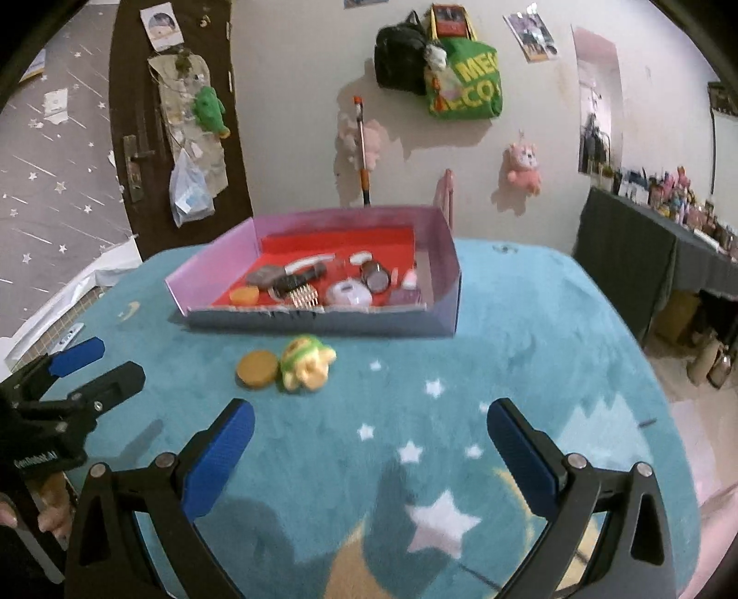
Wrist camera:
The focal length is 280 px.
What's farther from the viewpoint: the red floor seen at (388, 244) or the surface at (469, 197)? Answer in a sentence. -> Of the pair the red floor seen at (388, 244) and the surface at (469, 197), the one farther out is the surface at (469, 197).
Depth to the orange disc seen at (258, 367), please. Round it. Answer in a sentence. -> Seen from the camera, the orange disc seen at (258, 367) lies at a depth of 0.22 m.
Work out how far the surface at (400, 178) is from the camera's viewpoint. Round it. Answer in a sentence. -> The camera sees the surface at (400, 178) at a depth of 1.21 m.
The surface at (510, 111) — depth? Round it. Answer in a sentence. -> Relative to the camera, the surface at (510, 111) sits at a depth of 0.90 m.
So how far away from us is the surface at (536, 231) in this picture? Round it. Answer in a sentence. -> Relative to the camera, the surface at (536, 231) sits at a depth of 1.22 m.
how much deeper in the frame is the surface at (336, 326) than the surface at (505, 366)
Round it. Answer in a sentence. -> Compared with the surface at (505, 366), the surface at (336, 326) is farther from the lens by 0.04 m.
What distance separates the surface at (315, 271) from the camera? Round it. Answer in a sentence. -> Along the camera's viewing axis, the surface at (315, 271) is 0.35 m out.
